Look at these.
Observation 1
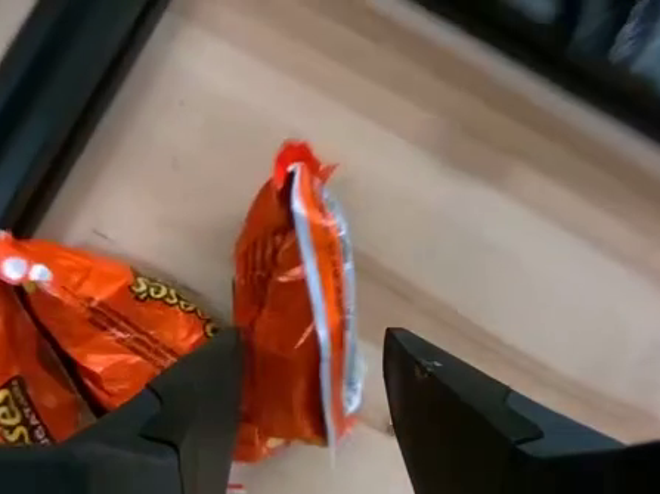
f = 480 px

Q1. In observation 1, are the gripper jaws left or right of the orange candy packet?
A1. right

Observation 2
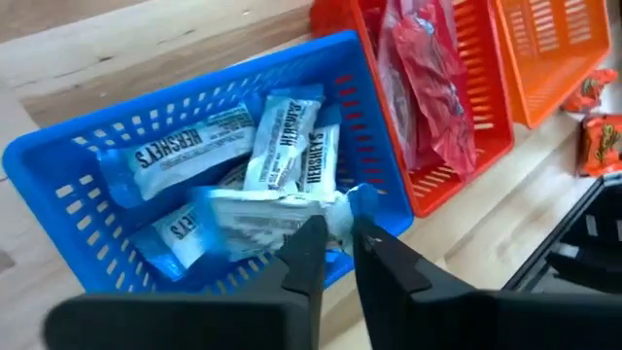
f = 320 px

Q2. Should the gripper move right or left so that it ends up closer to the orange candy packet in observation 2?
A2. right

